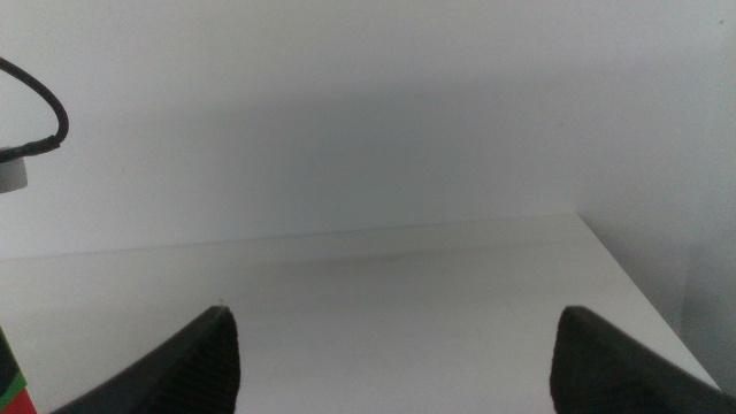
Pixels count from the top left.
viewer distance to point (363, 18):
22.3 in
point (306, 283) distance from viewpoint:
22.0 in
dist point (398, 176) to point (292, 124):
5.6 in
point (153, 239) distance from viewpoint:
26.8 in
